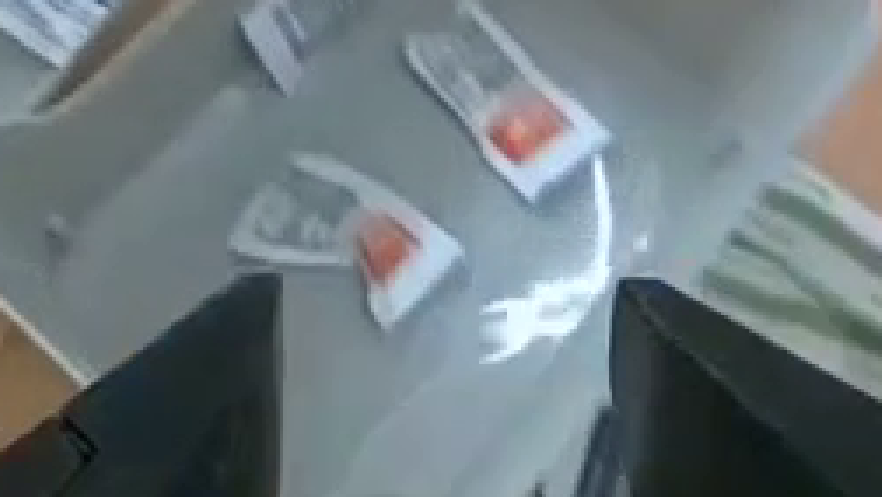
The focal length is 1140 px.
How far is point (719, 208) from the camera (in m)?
0.276
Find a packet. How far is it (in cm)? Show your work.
Position in the image: (537, 134)
Endpoints: (436, 32), (573, 173)
Apparent size = √((573 − 436)² + (173 − 32)²) = 197 px
True size ≈ 5.8 cm
Distance = focal length × true size ÷ apparent size = 1140 × 5.8 ÷ 197 = 33.6 cm
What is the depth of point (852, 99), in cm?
34.3
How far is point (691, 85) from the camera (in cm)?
33.3
